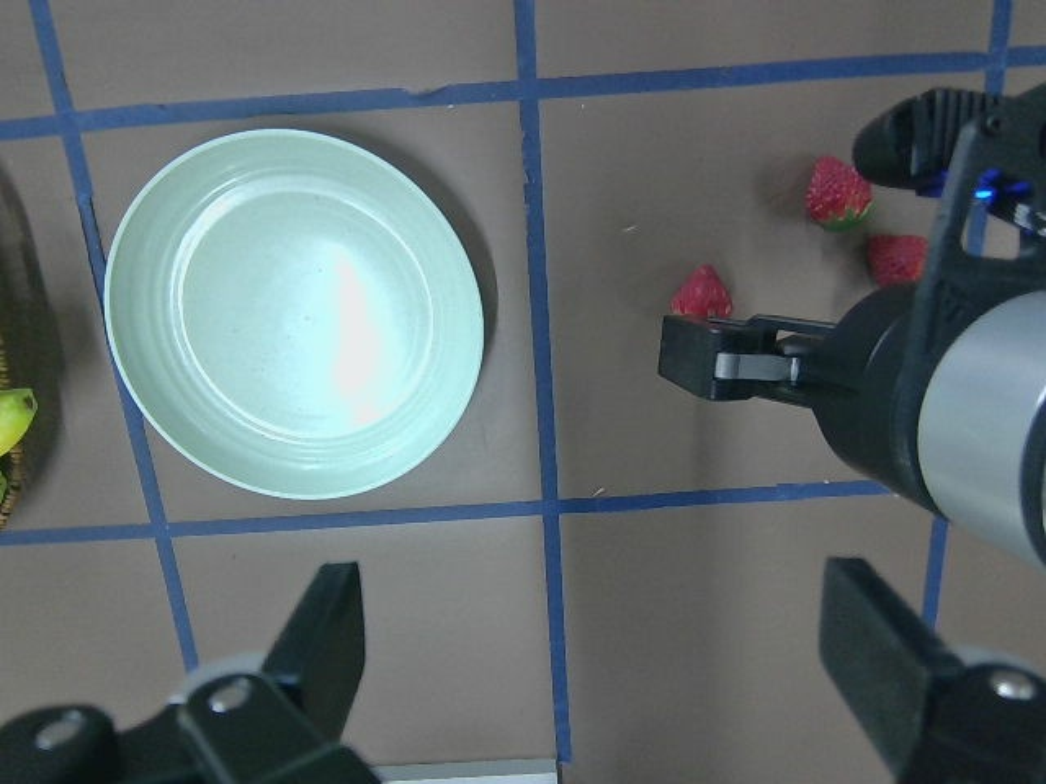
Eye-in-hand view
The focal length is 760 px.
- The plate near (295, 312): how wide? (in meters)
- 0.199 m.
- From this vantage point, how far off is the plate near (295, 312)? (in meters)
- 0.420 m.
